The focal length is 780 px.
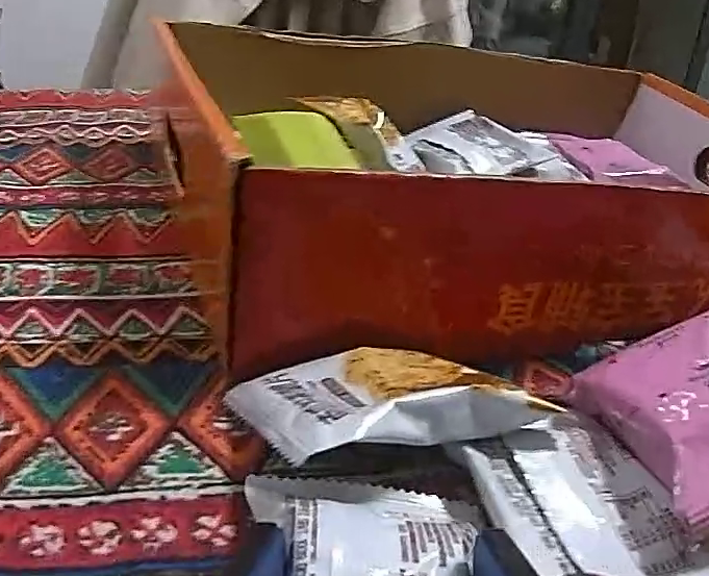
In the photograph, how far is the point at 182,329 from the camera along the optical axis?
0.849 ft

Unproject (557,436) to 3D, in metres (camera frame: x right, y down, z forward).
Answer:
(0.056, 0.041, 0.207)

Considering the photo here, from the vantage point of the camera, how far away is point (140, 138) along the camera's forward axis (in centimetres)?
42.2

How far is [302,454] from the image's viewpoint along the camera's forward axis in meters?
0.178

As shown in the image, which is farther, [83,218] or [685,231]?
[83,218]

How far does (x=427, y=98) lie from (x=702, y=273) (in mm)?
223

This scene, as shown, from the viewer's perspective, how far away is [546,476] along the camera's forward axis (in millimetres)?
192

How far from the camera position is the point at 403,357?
23.1 centimetres

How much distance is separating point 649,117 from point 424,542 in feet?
1.385

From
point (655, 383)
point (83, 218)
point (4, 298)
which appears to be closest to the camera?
point (655, 383)

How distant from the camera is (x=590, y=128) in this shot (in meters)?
0.503

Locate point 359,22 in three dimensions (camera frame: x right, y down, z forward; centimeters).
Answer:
(0.6, -42.1, 118.3)

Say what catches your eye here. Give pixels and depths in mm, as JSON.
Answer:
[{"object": "orange cardboard box", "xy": [546, 278], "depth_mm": 254}]

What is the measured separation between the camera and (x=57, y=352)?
0.235 metres

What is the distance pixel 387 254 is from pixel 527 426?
2.52 inches

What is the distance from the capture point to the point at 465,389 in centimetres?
19.9

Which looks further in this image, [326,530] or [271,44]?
[271,44]

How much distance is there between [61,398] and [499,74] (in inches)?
13.52
